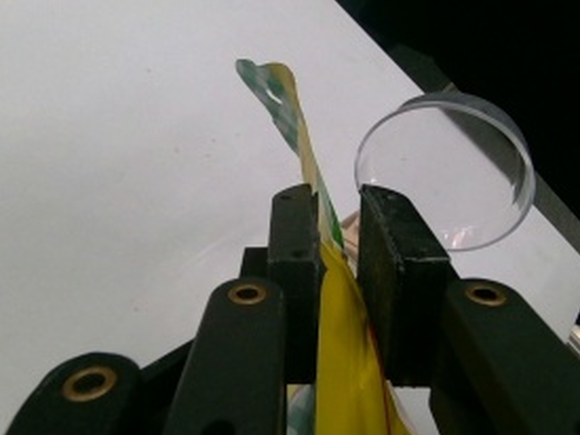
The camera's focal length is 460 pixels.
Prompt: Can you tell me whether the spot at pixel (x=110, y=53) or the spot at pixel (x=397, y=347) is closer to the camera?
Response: the spot at pixel (x=397, y=347)

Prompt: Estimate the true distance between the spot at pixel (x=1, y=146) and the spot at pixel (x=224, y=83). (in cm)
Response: 16.5 centimeters

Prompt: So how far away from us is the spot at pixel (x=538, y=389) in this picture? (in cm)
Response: 5.5 centimeters

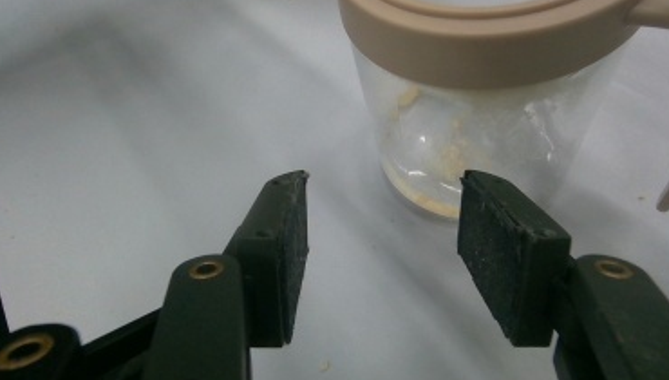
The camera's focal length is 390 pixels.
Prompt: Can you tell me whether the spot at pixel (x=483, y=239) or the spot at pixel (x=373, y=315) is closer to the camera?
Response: the spot at pixel (x=483, y=239)

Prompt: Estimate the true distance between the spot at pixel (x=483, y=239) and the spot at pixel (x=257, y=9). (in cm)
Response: 23.0 centimeters

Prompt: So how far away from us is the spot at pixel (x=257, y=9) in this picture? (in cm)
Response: 25.8 centimeters

